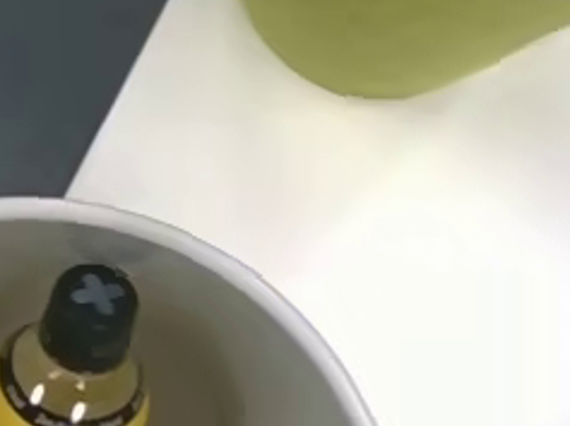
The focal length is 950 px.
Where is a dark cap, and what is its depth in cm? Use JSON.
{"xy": [82, 316], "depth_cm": 30.7}
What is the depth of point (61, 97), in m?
1.25
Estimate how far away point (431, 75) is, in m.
0.43
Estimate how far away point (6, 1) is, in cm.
127.1
